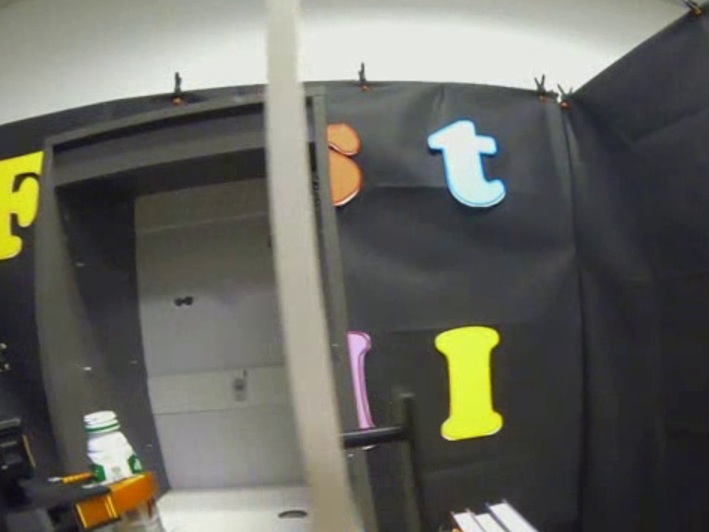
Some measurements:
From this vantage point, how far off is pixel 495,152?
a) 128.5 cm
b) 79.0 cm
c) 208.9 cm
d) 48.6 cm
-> a
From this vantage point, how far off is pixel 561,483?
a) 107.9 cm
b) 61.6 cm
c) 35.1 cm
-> a
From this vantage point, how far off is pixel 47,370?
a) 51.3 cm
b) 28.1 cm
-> a
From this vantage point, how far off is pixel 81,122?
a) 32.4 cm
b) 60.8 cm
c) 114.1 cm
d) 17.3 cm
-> c
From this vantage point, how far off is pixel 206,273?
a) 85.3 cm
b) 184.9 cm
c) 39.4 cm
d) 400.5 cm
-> a
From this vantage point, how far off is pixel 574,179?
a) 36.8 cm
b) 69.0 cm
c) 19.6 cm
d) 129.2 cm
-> d
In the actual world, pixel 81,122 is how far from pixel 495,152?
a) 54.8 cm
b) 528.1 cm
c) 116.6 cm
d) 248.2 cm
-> c
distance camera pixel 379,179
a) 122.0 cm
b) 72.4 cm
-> a
